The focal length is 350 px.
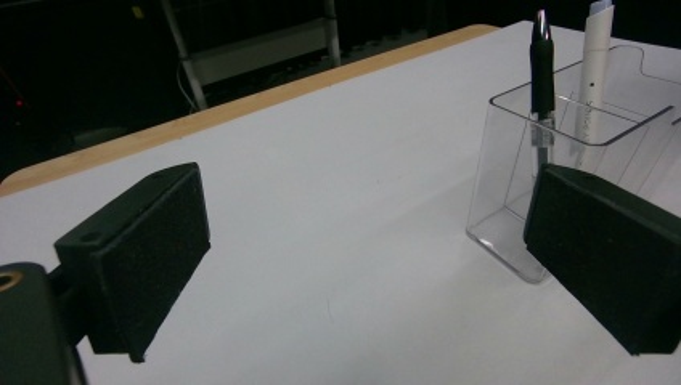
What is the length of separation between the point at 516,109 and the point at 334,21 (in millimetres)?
1845

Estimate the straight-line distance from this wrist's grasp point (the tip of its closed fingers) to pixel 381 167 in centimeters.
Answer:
21.5

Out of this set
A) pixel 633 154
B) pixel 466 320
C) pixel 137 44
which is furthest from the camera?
pixel 137 44

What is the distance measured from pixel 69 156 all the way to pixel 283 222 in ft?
1.151

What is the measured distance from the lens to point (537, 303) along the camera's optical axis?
205 millimetres

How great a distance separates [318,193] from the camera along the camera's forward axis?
0.303 meters

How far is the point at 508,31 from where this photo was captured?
1.897 ft

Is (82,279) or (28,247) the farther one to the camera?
(28,247)

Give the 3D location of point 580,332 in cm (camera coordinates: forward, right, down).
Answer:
(19.0, 13.2, 7.7)

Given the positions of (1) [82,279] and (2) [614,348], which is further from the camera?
(2) [614,348]

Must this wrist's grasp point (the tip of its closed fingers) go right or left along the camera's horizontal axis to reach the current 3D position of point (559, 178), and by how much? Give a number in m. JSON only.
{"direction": "right", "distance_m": 0.041}

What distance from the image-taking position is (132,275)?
6.8 centimetres

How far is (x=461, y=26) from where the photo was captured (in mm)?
1378

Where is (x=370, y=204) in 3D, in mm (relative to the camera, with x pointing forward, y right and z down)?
(286, 24, 10)

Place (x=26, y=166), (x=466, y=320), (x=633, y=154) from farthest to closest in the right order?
1. (x=26, y=166)
2. (x=466, y=320)
3. (x=633, y=154)

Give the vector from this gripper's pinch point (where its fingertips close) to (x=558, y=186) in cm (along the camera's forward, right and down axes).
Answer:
(-3.1, 4.1, -0.3)

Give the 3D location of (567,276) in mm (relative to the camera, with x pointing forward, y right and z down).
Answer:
(79, 52, 19)

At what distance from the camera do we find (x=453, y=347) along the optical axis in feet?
0.625

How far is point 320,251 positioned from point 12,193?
382 millimetres

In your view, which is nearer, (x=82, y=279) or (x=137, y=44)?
(x=82, y=279)

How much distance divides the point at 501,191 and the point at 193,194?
6.84 inches

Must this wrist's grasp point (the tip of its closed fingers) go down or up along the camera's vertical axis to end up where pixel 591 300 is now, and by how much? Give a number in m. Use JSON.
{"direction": "down", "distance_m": 0.021}

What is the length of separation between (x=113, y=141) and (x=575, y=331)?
1.730ft

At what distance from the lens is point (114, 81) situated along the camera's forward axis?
5.563ft

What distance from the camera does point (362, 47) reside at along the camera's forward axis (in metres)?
2.575

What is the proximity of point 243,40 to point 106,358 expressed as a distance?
5.875 ft

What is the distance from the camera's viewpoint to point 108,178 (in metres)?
0.354
